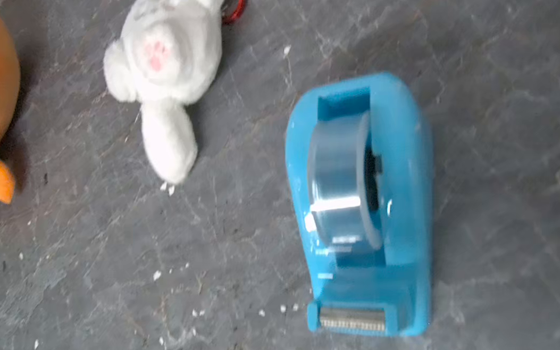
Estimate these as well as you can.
Q1. How much further from the camera does pixel [94, 14] appear to be than pixel [142, 248]?
A1. approximately 6.3cm

Q2. Compute the depth of pixel [459, 56] in camera coordinates.
A2. approximately 16.1cm

Q3. Determine whether pixel [76, 0] or pixel [185, 89] is closer to the camera.
A3. pixel [185, 89]

Q4. Now determine: pixel [113, 244] or pixel [394, 188], which is farther from the camera?
A4. pixel [113, 244]

